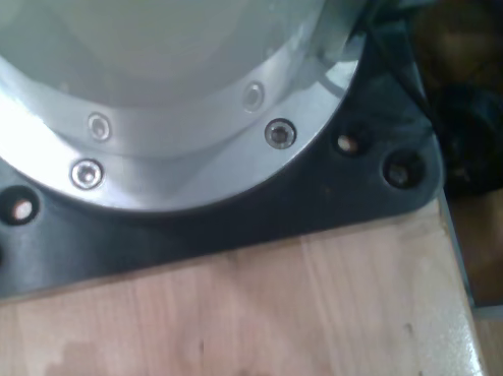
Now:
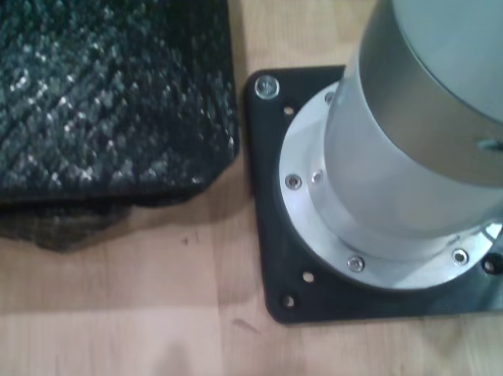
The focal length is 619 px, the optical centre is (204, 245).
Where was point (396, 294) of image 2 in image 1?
[175, 218]
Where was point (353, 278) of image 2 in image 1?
[86, 201]
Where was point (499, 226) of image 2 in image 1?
[352, 65]
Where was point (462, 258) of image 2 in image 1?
[286, 136]
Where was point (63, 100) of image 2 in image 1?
out of view
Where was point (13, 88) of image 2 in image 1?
out of view
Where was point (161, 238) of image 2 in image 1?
out of view
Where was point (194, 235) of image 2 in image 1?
out of view
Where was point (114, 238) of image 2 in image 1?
out of view
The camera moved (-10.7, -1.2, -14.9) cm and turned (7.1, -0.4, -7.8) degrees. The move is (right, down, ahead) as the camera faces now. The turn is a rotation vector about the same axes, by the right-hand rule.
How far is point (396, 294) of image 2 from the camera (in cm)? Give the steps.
Same point in image 1: (175, 218)
Lens distortion: small
Corrected for the turn = (175, 218) rotated by (-7.1, 0.4, 7.8) degrees = (178, 291)
Disparity in x = 178 − 396 = -218 px
Pixels from centre = 178 − 204 = -26 px
Depth = (focal length × move right − pixels from centre × move ahead) / disparity = (619 × (-10.7) − (-26) × (-14.9)) / (-218) = (-6623.3 − 387.4) / (-218) = -7010.7 / (-218) = 32.2 cm
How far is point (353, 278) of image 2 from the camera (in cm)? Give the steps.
Same point in image 1: (86, 201)
Lens distortion: small
Corrected for the turn = (86, 201) rotated by (-7.1, 0.4, 7.8) degrees = (93, 262)
Disparity in x = 93 − 353 = -260 px
Pixels from centre = 93 − 204 = -111 px
Depth = (focal length × move right − pixels from centre × move ahead) / disparity = (619 × (-10.7) − (-111) × (-14.9)) / (-260) = (-6623.3 − 1653.9) / (-260) = -8277.2 / (-260) = 31.8 cm
